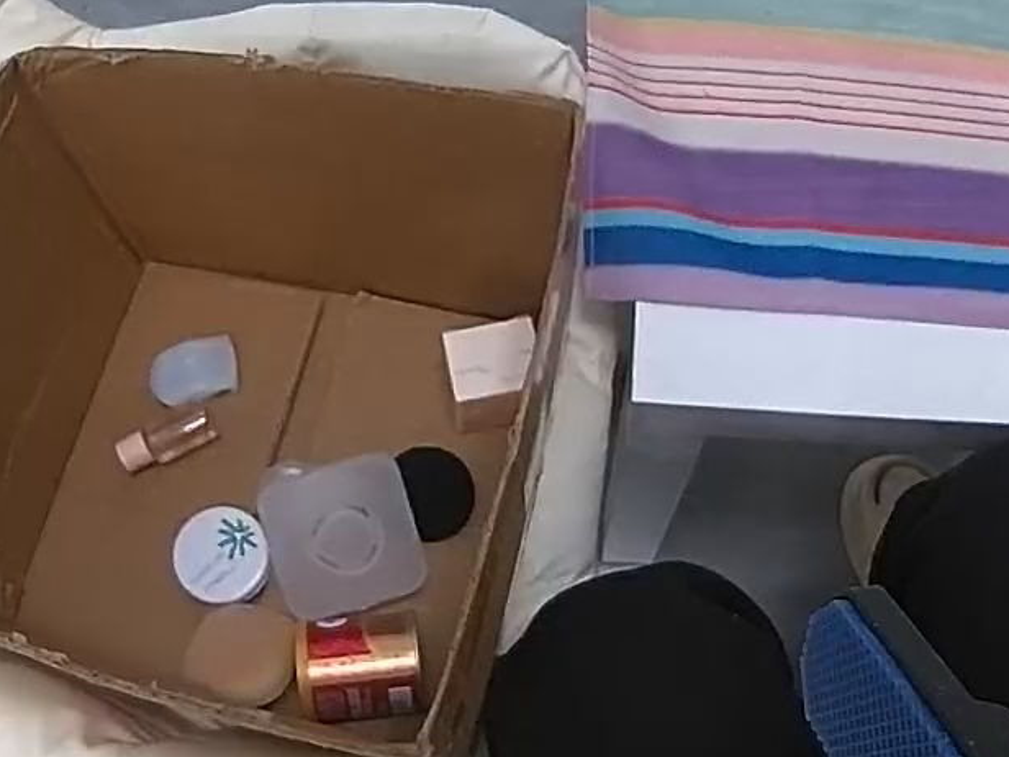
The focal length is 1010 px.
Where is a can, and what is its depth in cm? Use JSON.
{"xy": [356, 669], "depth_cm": 47.9}
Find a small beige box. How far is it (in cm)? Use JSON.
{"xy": [484, 358], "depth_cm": 55.2}
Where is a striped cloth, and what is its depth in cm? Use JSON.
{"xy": [865, 84], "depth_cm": 60.9}
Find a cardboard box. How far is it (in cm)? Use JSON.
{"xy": [120, 202], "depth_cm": 59.9}
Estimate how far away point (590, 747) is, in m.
0.392
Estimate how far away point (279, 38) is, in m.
0.603
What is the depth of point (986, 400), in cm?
50.6
